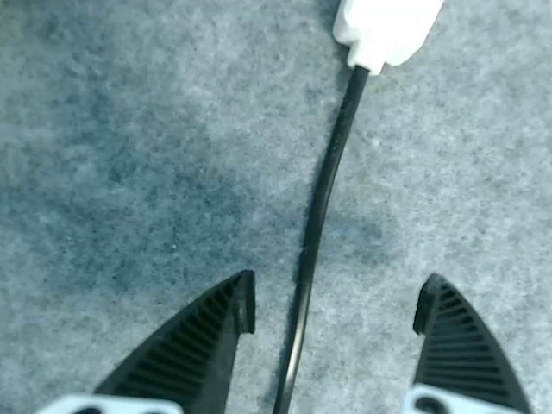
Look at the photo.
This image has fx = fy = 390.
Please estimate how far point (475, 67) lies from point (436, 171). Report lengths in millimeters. around 40 mm
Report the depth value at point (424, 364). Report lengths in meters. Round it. around 0.09 m
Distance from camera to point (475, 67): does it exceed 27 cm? no
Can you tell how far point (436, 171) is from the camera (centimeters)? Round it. around 14 cm
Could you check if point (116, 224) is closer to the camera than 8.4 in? yes
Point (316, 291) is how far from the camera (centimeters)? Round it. around 13 cm
